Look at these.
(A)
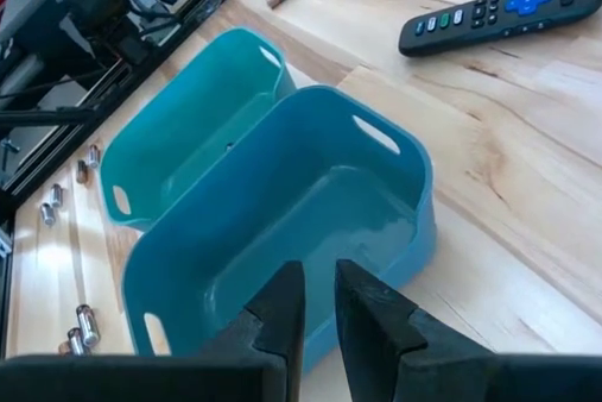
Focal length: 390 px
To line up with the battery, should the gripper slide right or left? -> Left.
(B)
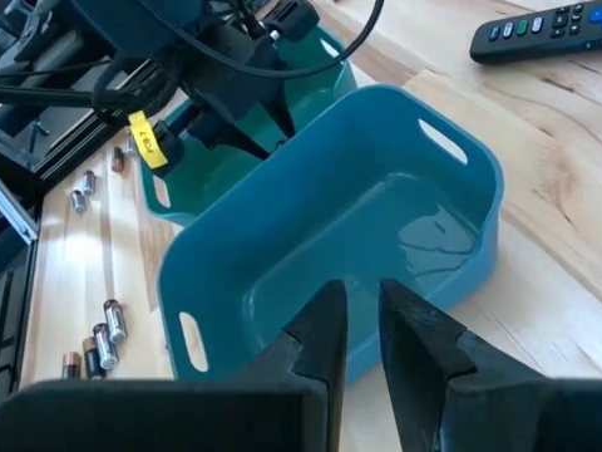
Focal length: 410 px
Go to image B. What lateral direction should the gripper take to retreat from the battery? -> Right.
